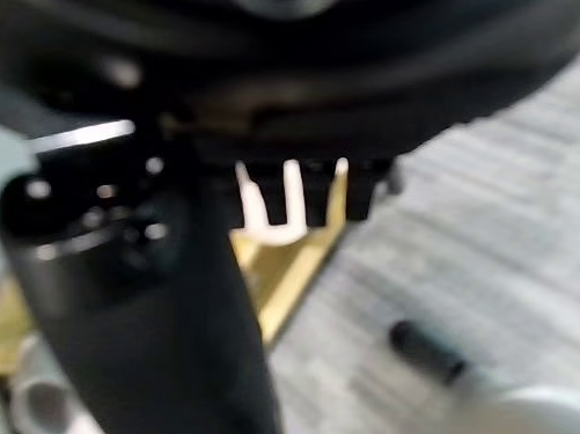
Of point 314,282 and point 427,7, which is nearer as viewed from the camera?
point 427,7

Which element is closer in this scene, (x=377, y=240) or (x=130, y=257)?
(x=130, y=257)

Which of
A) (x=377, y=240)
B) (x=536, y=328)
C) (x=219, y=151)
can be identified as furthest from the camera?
(x=377, y=240)

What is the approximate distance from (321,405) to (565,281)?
42.5 centimetres

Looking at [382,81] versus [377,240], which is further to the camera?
[377,240]

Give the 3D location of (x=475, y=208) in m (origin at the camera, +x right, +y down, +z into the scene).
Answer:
(0.302, -0.013, 0.547)

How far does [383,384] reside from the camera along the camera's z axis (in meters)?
0.543

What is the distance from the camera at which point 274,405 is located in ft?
0.309

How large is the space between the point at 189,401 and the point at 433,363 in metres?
0.516

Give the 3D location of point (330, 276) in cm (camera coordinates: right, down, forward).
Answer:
(7.5, 10.8, 62.8)

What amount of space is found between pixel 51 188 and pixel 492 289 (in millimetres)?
580

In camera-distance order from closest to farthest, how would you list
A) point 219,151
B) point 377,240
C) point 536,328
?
point 219,151
point 536,328
point 377,240

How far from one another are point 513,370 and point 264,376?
0.533 meters

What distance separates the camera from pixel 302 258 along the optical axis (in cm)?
52.2

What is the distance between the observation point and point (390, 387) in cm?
53.7

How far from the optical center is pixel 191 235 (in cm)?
6.8

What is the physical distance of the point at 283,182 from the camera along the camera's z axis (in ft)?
0.359

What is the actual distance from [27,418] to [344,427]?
0.428 metres

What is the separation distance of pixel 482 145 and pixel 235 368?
0.611 metres

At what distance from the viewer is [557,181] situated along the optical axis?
0.508 meters

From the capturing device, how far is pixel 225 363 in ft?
0.252

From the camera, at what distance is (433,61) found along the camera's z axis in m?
0.049

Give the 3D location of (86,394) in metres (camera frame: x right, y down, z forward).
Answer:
(-0.041, 0.036, 0.072)
